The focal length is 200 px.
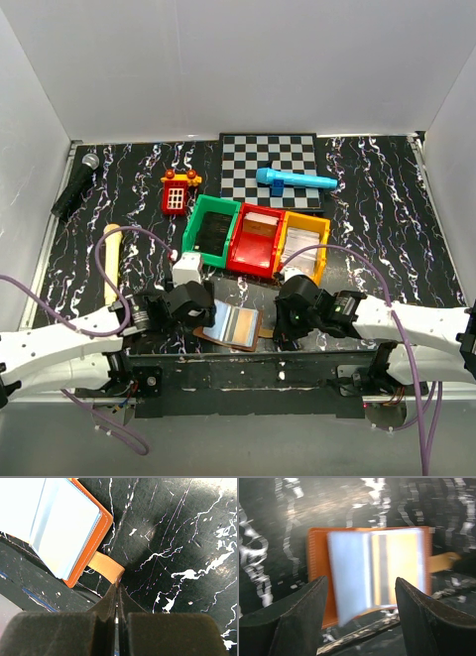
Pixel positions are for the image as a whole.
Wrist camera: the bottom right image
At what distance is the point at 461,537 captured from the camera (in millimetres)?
279

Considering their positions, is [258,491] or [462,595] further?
[462,595]

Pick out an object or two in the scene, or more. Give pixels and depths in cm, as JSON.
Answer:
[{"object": "card holder", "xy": [369, 576], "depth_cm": 23.4}, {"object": "tan card", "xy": [399, 567], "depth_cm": 23.8}]

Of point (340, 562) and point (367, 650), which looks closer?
point (340, 562)

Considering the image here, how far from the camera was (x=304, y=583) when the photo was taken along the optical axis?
22.8 cm

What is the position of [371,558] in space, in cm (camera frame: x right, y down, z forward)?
(1.6, -1.1, 23.3)

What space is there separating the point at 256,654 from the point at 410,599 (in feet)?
0.236

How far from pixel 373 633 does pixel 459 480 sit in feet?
0.803

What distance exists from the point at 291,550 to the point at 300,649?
151 millimetres

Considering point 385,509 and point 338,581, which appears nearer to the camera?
point 338,581

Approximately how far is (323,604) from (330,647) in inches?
5.27

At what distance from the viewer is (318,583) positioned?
12.4 centimetres

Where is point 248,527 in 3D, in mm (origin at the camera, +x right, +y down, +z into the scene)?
(-115, -41, 207)

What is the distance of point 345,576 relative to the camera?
8.46 inches

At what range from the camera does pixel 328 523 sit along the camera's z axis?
0.747 ft

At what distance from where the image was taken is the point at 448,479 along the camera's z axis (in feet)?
0.864

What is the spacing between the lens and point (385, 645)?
0.270m

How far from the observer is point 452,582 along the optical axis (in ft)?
0.930
